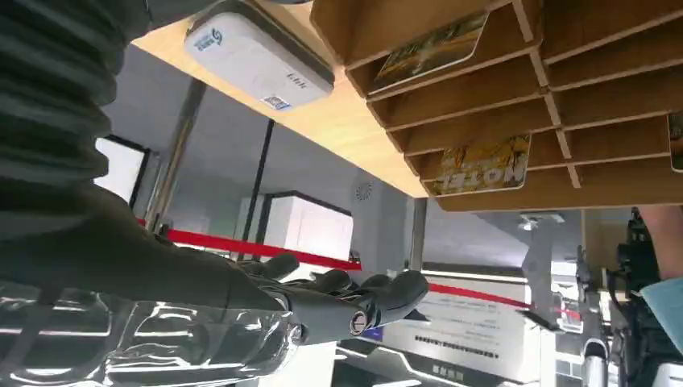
The distance from the camera to pixel (312, 82) exceeds that to pixel (607, 181) by 122mm.
For pixel (524, 217) versus pixel (622, 350), the deeper object is pixel (524, 217).
Checking pixel (426, 27) against pixel (383, 16), the one with less depth is pixel (426, 27).
